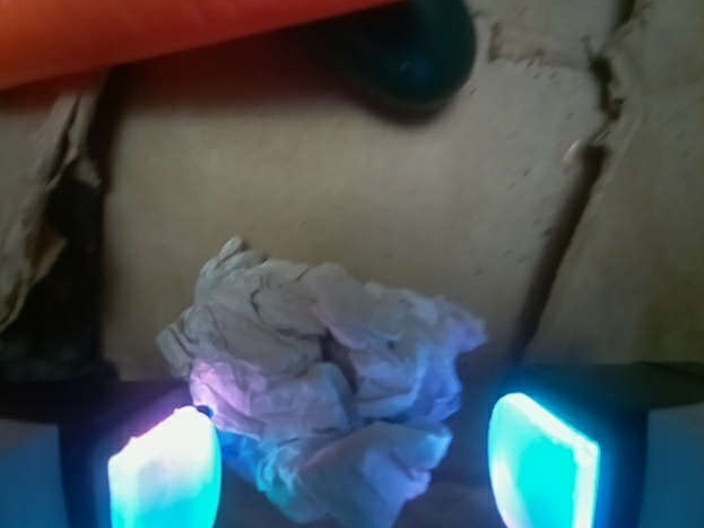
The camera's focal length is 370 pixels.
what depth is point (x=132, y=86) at about 8.2 centimetres
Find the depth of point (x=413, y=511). about 9.1 centimetres
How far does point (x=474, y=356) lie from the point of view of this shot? about 9.1 centimetres
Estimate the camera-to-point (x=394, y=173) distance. about 8.7 centimetres
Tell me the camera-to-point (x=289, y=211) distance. about 8.7 centimetres
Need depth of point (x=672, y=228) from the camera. about 8.6 centimetres
